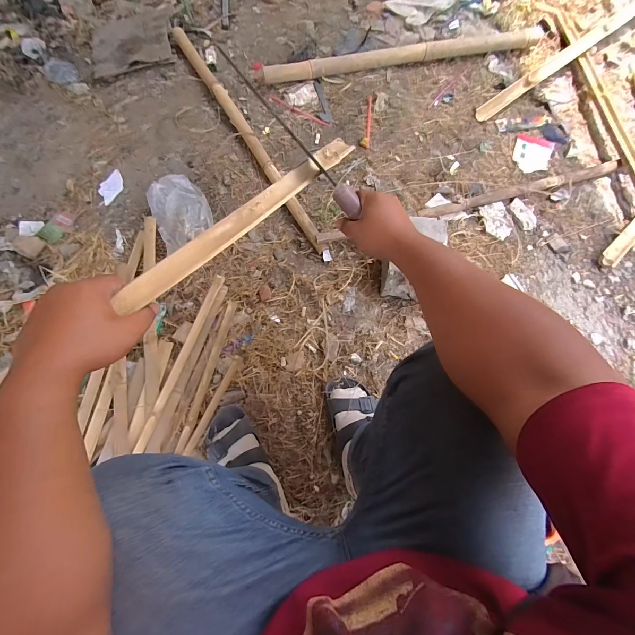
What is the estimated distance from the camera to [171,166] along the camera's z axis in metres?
0.889

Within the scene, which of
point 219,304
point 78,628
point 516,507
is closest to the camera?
point 78,628

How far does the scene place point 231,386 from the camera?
72.6 centimetres

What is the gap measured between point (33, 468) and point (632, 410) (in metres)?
0.435

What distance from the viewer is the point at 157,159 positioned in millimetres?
883

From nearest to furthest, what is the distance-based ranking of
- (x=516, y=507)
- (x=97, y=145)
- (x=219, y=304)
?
(x=516, y=507) < (x=219, y=304) < (x=97, y=145)

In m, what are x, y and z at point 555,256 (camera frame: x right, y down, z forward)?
(0.645, -0.166, 0.827)

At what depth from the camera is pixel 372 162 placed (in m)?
0.903

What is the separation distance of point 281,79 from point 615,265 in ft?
3.658

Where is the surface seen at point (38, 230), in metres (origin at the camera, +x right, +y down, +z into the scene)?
(-0.750, -0.235, 0.819)

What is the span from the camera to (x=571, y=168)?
0.908 m

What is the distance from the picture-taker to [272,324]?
0.786 metres

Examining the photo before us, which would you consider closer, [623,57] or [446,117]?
[446,117]

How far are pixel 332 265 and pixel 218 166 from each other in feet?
1.479

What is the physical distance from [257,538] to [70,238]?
887 mm

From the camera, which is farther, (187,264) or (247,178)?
(247,178)

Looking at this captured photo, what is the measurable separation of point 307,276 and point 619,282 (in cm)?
83.6

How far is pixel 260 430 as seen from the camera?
0.725 m

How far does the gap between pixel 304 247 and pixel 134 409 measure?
576mm

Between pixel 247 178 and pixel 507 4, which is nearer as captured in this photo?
pixel 247 178

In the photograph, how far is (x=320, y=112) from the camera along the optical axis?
95.7 centimetres

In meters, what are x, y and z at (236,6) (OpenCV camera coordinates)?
(-0.278, -1.070, 1.047)

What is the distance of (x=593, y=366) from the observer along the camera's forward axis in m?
0.245
